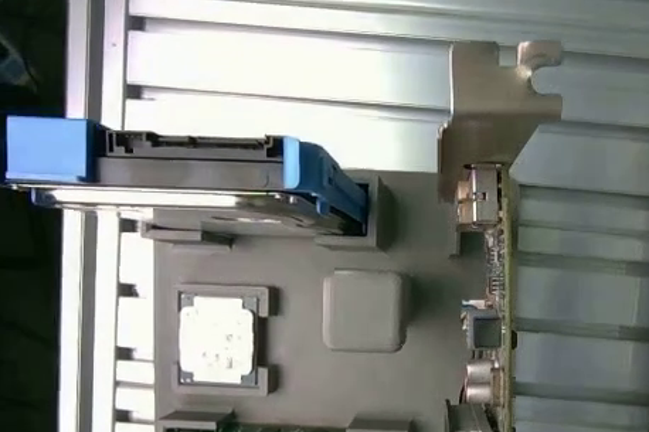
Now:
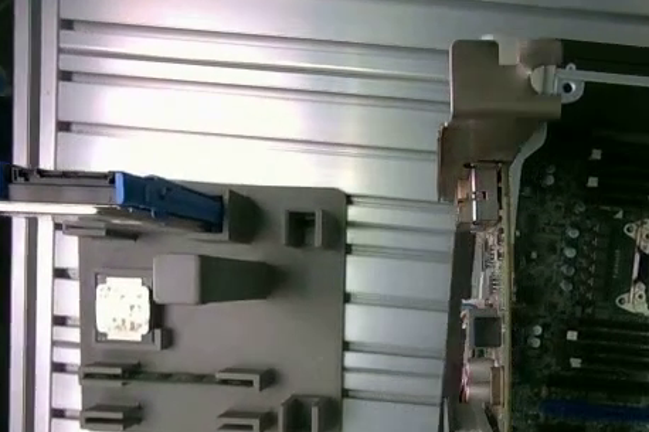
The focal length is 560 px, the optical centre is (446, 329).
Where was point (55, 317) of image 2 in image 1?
[119, 350]
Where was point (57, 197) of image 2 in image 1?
[178, 178]
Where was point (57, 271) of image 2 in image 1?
[122, 287]
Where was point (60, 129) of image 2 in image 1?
[128, 95]
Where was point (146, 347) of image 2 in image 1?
[246, 392]
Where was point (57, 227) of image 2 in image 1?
[126, 228]
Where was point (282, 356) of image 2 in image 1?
[424, 402]
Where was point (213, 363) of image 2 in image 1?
[333, 412]
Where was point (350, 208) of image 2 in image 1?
[526, 203]
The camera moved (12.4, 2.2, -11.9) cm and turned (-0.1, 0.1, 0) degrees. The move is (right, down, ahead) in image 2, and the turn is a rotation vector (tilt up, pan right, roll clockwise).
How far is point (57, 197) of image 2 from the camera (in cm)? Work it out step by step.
Same point in image 1: (178, 178)
Lens distortion: small
Corrected for the turn = (178, 178) rotated by (0.1, -0.1, 0) degrees = (177, 177)
Disparity in x = 177 - 57 = 120 px
Pixels from centre = 177 - 446 = -269 px
Depth = (focal length · move right - pixels from centre · move ahead) / disparity = (560 · 12.4 - (-269) · (-11.9)) / 120 = (6944 - 3201.1) / 120 = 3742.9 / 120 = 31.2 cm
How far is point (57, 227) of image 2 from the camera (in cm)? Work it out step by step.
Same point in image 1: (126, 228)
Lens distortion: small
Corrected for the turn = (126, 228) rotated by (0.1, -0.1, 0) degrees = (125, 227)
Disparity in x = 125 - 57 = 68 px
Pixels from centre = 125 - 446 = -321 px
Depth = (focal length · move right - pixels from centre · move ahead) / disparity = (560 · 12.4 - (-321) · (-11.9)) / 68 = (6944 - 3819.9) / 68 = 3124.1 / 68 = 45.9 cm
